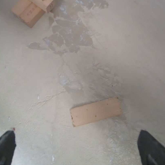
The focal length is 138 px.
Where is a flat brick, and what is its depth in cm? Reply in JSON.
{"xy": [96, 112], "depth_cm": 20.0}
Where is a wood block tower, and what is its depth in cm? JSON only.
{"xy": [34, 2], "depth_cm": 25.6}
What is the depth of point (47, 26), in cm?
26.3
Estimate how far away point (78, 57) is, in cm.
24.2
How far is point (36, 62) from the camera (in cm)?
24.1
